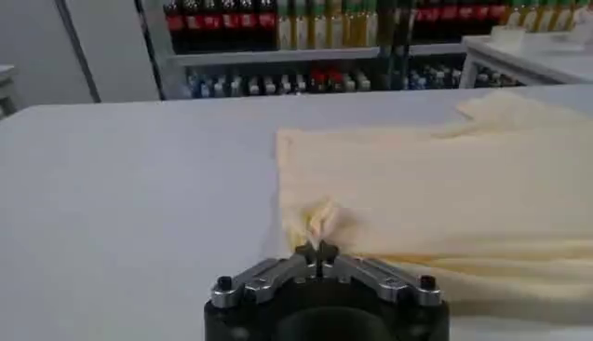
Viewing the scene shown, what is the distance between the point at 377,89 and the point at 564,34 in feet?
2.265

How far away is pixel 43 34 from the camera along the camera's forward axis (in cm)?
172.5

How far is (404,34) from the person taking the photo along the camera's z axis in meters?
1.208

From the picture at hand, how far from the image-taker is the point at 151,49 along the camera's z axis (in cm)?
116.0

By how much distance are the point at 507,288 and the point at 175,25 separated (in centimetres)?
135.3

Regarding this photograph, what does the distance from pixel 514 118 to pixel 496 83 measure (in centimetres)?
110.9

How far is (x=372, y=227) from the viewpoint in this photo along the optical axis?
28.4cm

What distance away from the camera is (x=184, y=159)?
0.420 metres

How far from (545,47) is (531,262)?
1072 millimetres

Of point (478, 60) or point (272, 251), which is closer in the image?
point (272, 251)

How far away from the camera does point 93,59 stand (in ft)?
5.915

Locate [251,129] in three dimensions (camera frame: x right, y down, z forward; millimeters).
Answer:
(-72, -65, 496)

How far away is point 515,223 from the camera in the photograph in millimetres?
288

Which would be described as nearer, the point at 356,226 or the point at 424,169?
the point at 356,226

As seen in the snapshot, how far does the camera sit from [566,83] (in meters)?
0.749

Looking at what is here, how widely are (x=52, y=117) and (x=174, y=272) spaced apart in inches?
19.18

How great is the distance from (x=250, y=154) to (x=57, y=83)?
2.056 m

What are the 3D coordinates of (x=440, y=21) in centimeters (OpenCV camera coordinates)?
(61.6, -63.4, 130.9)

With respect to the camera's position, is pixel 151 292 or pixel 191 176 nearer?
pixel 151 292

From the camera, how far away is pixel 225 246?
283mm

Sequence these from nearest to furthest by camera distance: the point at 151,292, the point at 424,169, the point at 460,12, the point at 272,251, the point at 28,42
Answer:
the point at 151,292, the point at 272,251, the point at 424,169, the point at 460,12, the point at 28,42

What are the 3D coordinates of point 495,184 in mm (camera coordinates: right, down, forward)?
(228, 16, 348)

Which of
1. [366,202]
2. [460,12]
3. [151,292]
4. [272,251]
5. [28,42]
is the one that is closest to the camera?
[151,292]
